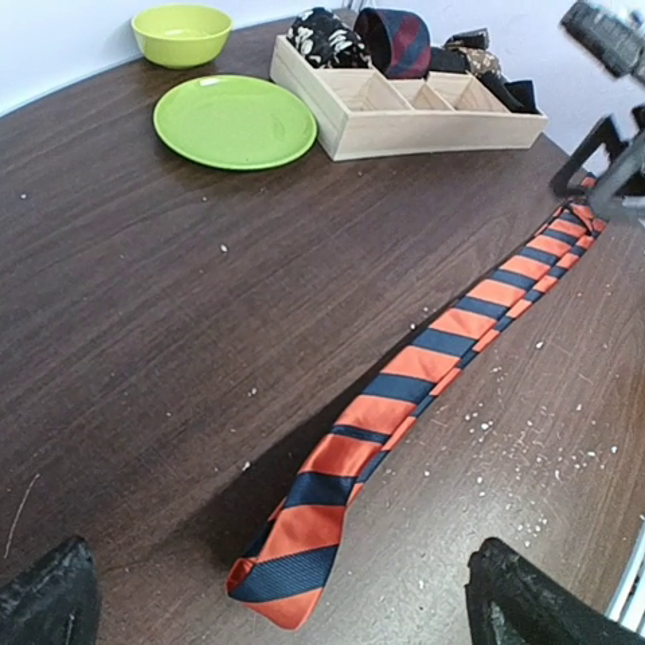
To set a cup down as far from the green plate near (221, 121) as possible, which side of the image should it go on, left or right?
right
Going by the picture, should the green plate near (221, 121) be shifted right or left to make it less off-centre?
right
